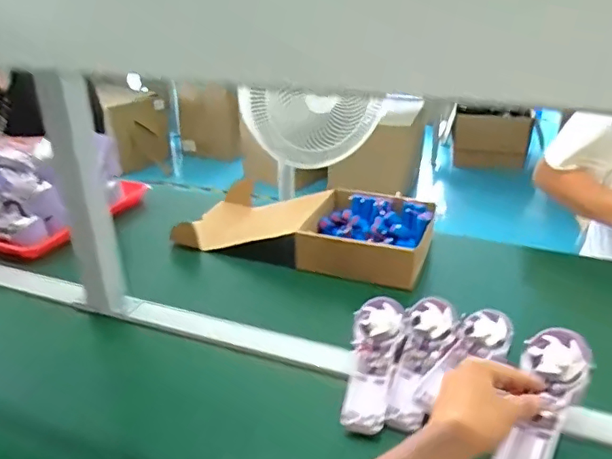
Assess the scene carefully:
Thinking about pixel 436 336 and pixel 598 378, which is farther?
pixel 598 378

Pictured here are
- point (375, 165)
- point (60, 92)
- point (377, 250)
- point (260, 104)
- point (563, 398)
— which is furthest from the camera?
point (375, 165)

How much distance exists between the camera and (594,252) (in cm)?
104.4

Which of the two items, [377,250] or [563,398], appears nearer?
[563,398]

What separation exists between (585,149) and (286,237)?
0.539m

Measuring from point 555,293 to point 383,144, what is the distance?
5.917 feet

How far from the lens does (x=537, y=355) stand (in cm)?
54.8

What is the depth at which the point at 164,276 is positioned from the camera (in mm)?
925

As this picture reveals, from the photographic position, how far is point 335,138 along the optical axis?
1195 mm

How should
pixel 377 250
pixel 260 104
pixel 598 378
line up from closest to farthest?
pixel 377 250, pixel 598 378, pixel 260 104

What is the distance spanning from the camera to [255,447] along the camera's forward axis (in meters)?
0.858

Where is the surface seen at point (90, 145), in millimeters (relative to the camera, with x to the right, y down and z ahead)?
(-292, -114, 713)

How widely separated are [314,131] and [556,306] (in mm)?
608

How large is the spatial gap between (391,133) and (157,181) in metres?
1.246

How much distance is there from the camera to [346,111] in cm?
116.6

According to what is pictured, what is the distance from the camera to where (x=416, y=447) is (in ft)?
1.266

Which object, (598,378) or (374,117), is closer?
(598,378)

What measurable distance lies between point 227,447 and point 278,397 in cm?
11.0

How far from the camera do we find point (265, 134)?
115.5 centimetres

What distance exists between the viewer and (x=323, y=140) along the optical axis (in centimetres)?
119.4

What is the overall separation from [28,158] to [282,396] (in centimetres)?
65.9

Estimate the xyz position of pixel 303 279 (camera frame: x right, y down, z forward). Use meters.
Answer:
(-0.005, 0.094, 0.988)

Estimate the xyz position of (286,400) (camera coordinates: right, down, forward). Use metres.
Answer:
(-0.032, 0.286, 0.881)
